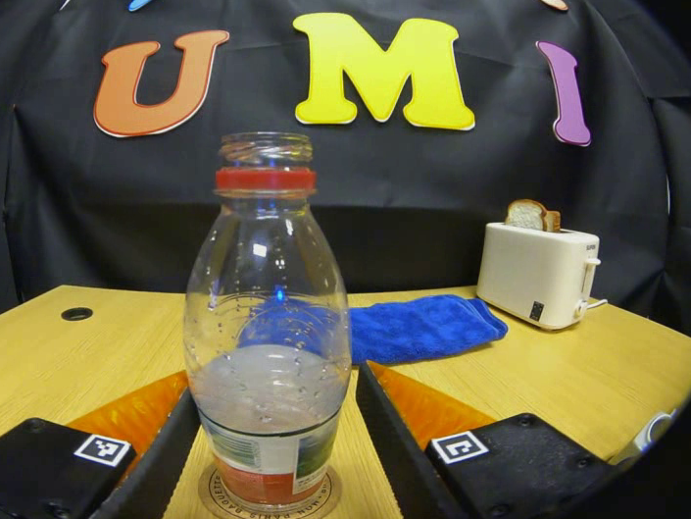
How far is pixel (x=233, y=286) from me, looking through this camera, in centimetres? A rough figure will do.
8 centimetres
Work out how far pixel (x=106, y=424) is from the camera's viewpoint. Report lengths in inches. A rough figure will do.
3 inches
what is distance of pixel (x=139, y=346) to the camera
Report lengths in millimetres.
295 millimetres
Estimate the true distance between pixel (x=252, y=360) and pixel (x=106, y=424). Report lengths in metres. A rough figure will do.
0.07 metres
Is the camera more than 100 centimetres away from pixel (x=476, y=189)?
no
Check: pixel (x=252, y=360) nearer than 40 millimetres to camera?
no
